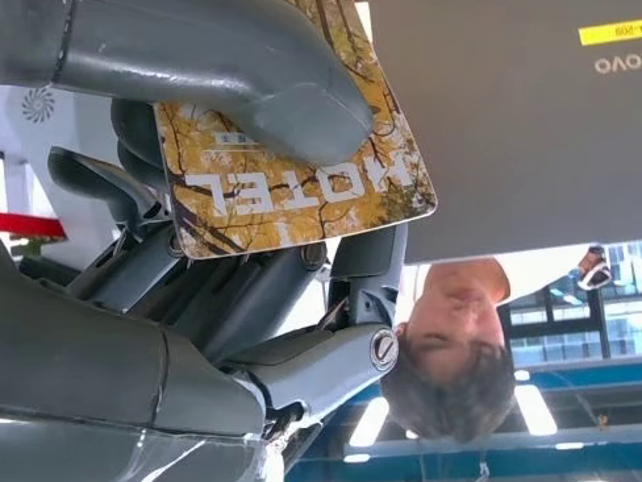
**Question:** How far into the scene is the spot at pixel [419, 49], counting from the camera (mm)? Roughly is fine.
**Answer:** 393

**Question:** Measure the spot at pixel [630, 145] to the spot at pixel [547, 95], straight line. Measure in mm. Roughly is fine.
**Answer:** 62

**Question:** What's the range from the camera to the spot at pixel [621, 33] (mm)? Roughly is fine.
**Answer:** 363

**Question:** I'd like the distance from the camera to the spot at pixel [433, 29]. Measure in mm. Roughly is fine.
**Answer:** 392

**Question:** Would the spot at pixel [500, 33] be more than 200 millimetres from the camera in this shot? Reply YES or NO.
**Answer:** YES.

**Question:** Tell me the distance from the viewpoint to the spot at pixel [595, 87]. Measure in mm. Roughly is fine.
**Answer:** 363

